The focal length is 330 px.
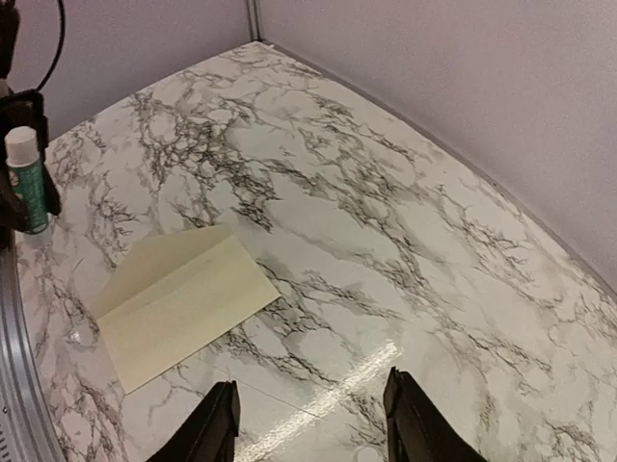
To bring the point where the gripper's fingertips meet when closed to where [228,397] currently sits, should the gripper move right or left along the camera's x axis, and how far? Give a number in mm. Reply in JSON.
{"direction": "left", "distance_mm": 23}

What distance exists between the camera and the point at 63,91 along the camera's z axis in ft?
1.957

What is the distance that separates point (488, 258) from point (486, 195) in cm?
11.5

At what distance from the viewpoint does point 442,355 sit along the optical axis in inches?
12.89

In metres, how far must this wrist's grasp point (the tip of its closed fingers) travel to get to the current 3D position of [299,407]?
0.250

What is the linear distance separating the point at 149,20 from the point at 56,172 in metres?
0.417

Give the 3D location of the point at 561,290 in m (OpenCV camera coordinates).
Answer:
(0.361, 0.085, 0.356)

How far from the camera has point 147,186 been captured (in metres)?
0.496

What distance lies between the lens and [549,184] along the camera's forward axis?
0.396 m

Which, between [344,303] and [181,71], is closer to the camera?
[344,303]

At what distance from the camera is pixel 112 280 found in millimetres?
390

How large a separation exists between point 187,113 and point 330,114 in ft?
0.919

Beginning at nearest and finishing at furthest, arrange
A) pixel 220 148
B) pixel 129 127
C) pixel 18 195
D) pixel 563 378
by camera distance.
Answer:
pixel 18 195, pixel 563 378, pixel 220 148, pixel 129 127

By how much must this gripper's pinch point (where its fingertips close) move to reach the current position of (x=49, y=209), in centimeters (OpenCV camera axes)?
(-14.9, -6.3, 6.4)

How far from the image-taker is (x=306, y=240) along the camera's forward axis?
423mm

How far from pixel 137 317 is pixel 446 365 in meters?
0.366

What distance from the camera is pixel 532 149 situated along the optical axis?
0.397 m

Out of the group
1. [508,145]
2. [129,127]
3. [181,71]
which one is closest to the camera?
[508,145]

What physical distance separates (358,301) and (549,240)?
0.316 m

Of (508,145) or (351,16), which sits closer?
(508,145)

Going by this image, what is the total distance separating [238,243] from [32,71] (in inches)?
25.10

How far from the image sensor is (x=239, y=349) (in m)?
0.344

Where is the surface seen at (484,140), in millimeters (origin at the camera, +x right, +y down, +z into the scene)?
(295, -142, 465)

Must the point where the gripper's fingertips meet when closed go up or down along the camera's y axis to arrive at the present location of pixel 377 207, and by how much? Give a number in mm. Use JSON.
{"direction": "up", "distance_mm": 81}

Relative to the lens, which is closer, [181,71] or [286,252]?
[286,252]

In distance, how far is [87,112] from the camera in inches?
26.49

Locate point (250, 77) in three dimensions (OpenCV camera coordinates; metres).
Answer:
(-0.110, -0.332, 0.673)
